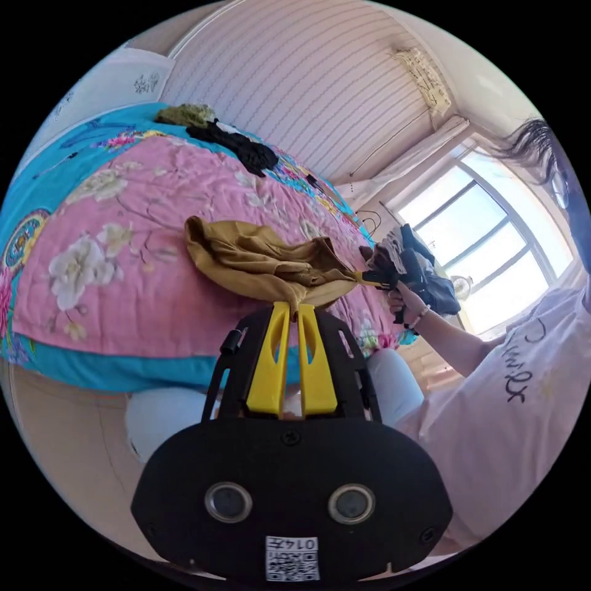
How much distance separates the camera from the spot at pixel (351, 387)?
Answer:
6.7 centimetres
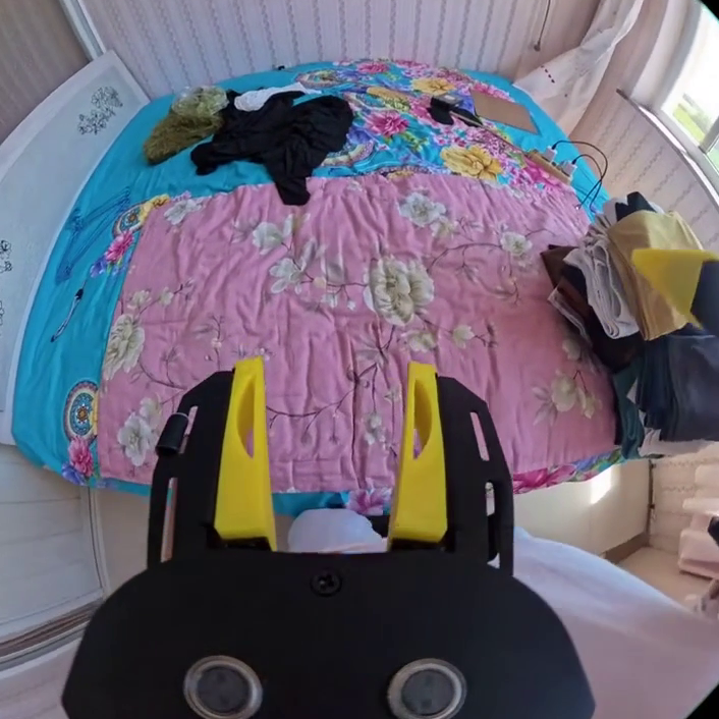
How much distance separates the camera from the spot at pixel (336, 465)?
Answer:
55.4 centimetres
